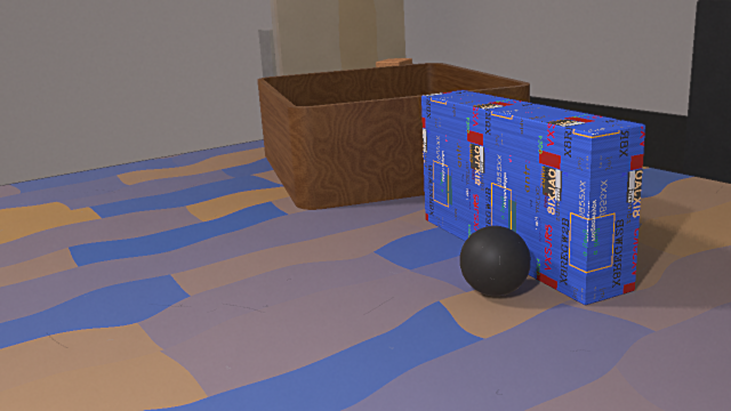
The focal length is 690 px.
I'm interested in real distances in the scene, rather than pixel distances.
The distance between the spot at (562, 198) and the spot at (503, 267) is 2.1 inches.
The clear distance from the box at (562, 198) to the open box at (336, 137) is 2.4 inches.
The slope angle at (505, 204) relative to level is 90 deg.
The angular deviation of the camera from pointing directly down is 73 deg.
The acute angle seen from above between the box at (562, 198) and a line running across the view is 65 deg.
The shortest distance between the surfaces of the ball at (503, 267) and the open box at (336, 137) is 7.7 inches.
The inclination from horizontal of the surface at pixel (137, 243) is 0 deg.
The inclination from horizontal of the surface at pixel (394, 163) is 90 deg.
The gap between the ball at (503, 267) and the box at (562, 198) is 0.5 inches.
